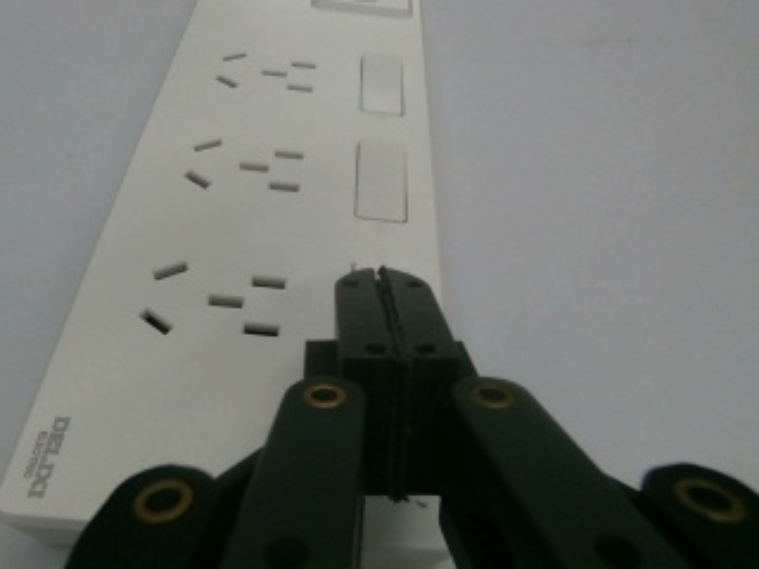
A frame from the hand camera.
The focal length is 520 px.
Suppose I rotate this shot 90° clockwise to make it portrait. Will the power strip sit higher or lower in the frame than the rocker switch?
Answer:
Higher
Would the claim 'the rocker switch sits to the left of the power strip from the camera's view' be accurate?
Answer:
No
